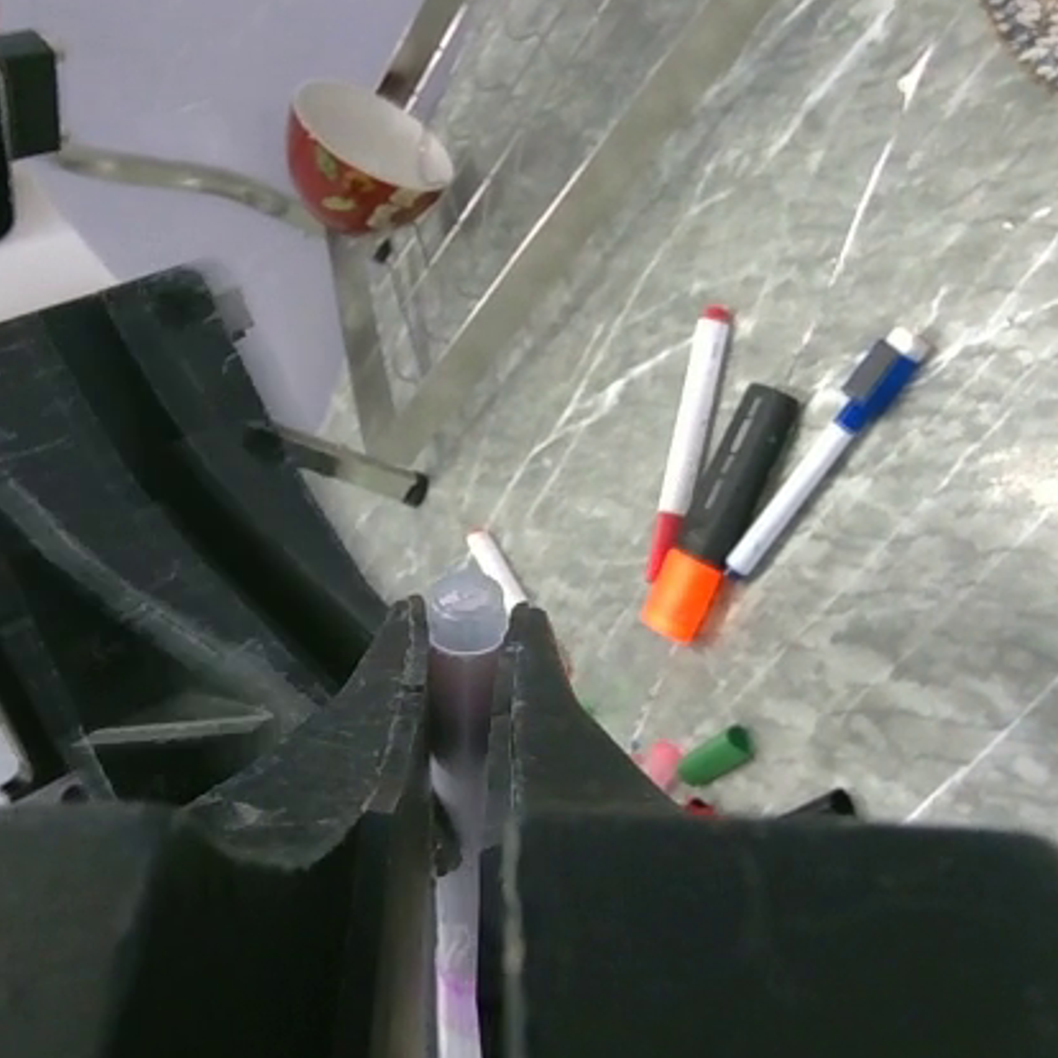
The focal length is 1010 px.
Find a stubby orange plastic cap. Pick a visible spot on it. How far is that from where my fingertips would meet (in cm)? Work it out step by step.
Where the fingertips would meet: pixel (471, 627), depth ~ 14.9 cm
Stubby orange plastic cap: pixel (678, 604), depth ~ 39.6 cm
Ahead = object depth - fingertip depth = 39.6 - 14.9 = 24.7 cm
Right of the fingertips ~ 7.3 cm
Down from the fingertips ~ 2.1 cm
Total distance = sqrt(ahead**2 + right**2 + down**2) = sqrt(24.7**2 + 7.3**2 + 2.1**2) = 25.8 cm
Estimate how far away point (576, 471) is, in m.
0.507
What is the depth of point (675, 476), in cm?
42.5
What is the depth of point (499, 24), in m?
0.709
